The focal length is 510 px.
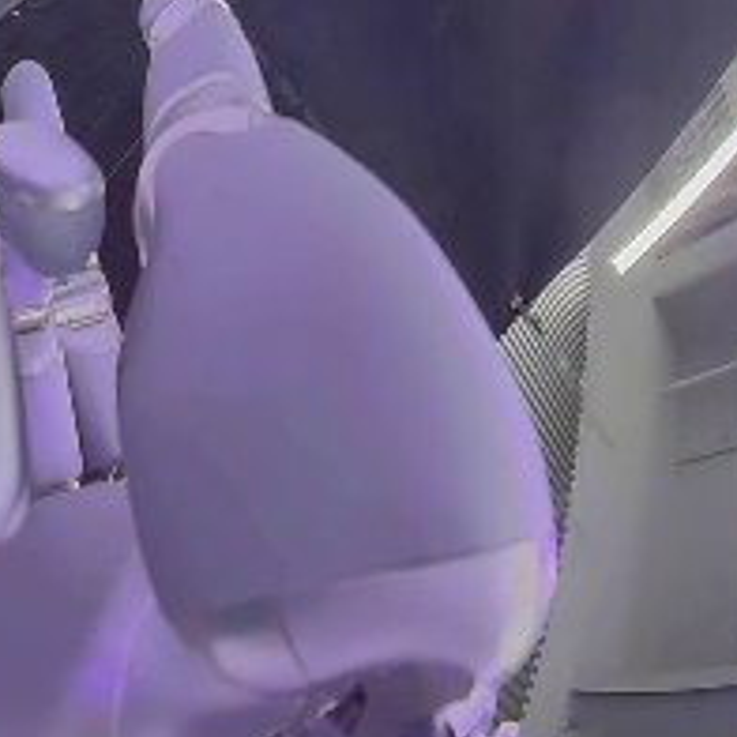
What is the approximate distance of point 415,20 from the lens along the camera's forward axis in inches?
37.36

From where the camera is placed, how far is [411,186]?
1.136 m

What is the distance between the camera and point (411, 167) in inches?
43.87

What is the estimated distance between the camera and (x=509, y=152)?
3.715 ft

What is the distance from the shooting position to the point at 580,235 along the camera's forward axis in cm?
128.1
